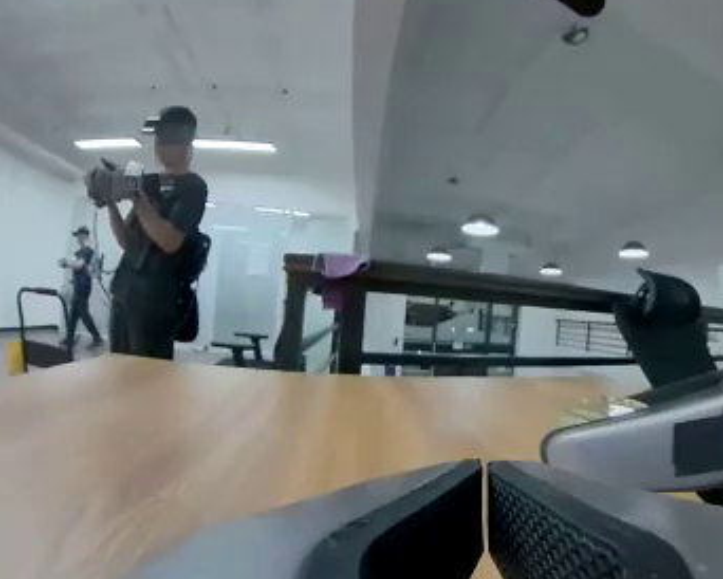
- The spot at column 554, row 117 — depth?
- The camera is separated from the spot at column 554, row 117 by 292 cm.
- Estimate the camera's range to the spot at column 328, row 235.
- The camera is separated from the spot at column 328, row 235 by 555 cm.
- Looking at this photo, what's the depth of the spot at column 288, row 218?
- The spot at column 288, row 218 sits 547 cm from the camera.
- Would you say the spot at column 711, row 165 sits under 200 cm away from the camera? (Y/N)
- N
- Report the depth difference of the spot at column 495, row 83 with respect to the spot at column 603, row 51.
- The depth of the spot at column 495, row 83 exceeds that of the spot at column 603, row 51 by 86 cm.
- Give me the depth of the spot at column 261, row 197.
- The camera is separated from the spot at column 261, row 197 by 561 cm.
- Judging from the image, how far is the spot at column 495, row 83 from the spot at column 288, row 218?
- The segment joining the spot at column 495, row 83 and the spot at column 288, row 218 has a length of 377 cm.
